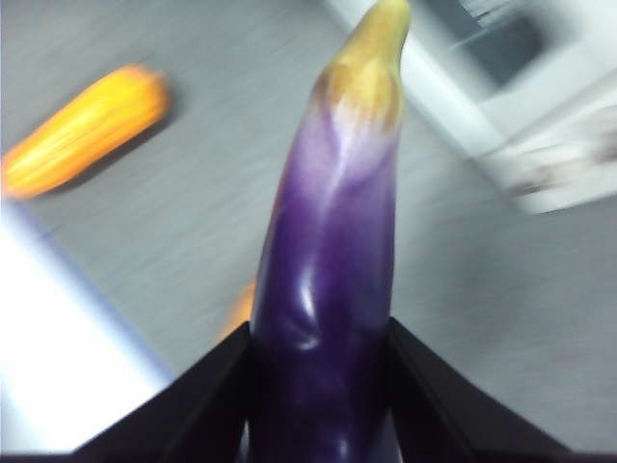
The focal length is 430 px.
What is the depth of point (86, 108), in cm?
32.2
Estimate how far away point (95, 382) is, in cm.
33.5
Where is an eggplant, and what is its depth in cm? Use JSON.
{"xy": [320, 315], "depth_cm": 8.6}
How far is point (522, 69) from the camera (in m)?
0.28
